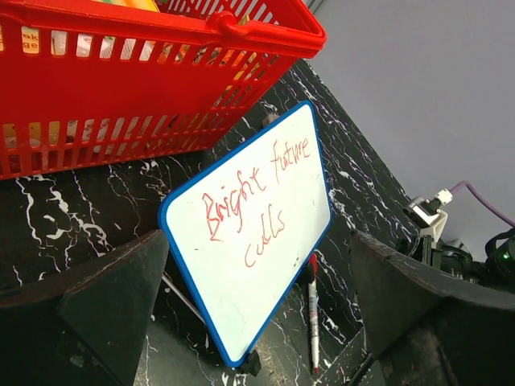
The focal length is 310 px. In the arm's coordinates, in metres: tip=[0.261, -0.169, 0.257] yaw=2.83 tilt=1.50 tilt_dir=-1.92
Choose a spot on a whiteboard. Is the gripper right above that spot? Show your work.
Whiteboard: at (245, 223)
Going straight down, the gripper lands at: (139, 335)
Offset right in the image ≈ 0.067 m
Offset up in the image ≈ 0.102 m
Image right, in the arm's axes = (cos(yaw), sin(yaw)) = (cos(2.83), sin(2.83)) = (-0.952, 0.307)
Image up, in the arm's axes = (-sin(yaw), cos(yaw)) = (-0.307, -0.952)
Move = offset right × image right + offset up × image up = 0.067 × (-0.952, 0.307) + 0.102 × (-0.307, -0.952) = (-0.095, -0.077) m
Goal = tip + move = (0.261, -0.169) + (-0.095, -0.077) = (0.166, -0.246) m
Distance to move = √((-0.095)² + (-0.077)²) = 0.122 m
Lined up (within 0.02 m)? 0.122 ≥ 0.02, so no
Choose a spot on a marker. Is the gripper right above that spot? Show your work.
Marker: at (311, 287)
Going straight down, the gripper lands at: (139, 335)
Offset right in the image ≈ 0.227 m
Offset up in the image ≈ 0.091 m
Image right, in the arm's axes = (cos(yaw), sin(yaw)) = (cos(2.83), sin(2.83)) = (-0.952, 0.307)
Image up, in the arm's axes = (-sin(yaw), cos(yaw)) = (-0.307, -0.952)
Move = offset right × image right + offset up × image up = 0.227 × (-0.952, 0.307) + 0.091 × (-0.307, -0.952) = (-0.244, -0.017) m
Goal = tip + move = (0.261, -0.169) + (-0.244, -0.017) = (0.017, -0.186) m
Distance to move = √((-0.244)² + (-0.017)²) = 0.245 m
Lined up (within 0.02 m)? 0.245 ≥ 0.02, so no
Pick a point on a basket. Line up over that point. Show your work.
Basket: at (162, 82)
Going straight down, the gripper lands at: (139, 335)
Offset right in the image ≈ -0.057 m (as if seen from straight overhead; perspective puts the point's pixel right of the landing spot)
Offset up in the image ≈ 0.184 m
Image right, in the arm's axes = (cos(yaw), sin(yaw)) = (cos(2.83), sin(2.83)) = (-0.952, 0.307)
Image up, in the arm's axes = (-sin(yaw), cos(yaw)) = (-0.307, -0.952)
Move = offset right × image right + offset up × image up = -0.057 × (-0.952, 0.307) + 0.184 × (-0.307, -0.952) = (-0.002, -0.193) m
Goal = tip + move = (0.261, -0.169) + (-0.002, -0.193) = (0.259, -0.362) m
Distance to move = √((-0.002)² + (-0.193)²) = 0.193 m
Lined up before moving (within 0.02 m)? 0.193 ≥ 0.02, so no
